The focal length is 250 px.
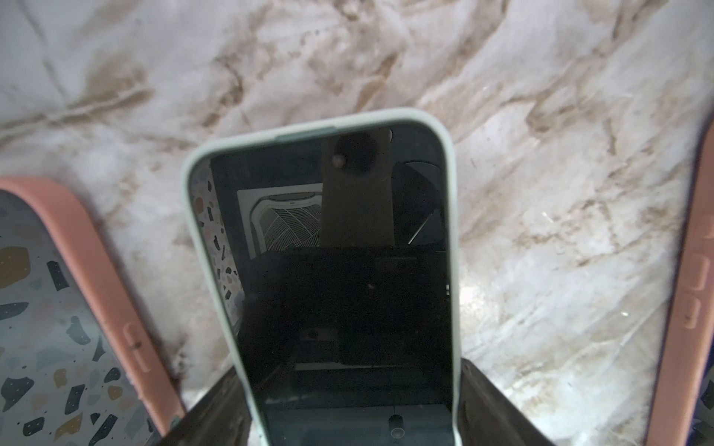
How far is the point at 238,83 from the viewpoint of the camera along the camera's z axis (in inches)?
2.66

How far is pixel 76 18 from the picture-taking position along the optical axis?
0.208 feet

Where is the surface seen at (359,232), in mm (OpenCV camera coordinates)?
(2, 0, 77)

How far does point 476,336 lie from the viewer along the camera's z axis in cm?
9.0

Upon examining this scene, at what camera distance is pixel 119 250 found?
0.080m

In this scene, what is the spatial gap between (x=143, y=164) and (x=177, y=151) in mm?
11

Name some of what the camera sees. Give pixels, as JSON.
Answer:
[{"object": "mint-cased phone", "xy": [339, 270]}]

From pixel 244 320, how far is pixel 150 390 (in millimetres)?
42

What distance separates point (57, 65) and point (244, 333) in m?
0.086

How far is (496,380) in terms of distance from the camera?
9.6 cm

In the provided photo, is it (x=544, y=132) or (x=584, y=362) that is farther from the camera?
(x=584, y=362)

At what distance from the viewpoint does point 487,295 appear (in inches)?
3.38

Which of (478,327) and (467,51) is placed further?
(478,327)

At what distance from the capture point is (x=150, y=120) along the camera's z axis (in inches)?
2.75

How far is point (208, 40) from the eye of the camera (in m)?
0.065

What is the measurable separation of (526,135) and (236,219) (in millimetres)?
88

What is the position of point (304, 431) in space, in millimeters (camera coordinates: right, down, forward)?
(-17, 65, 88)
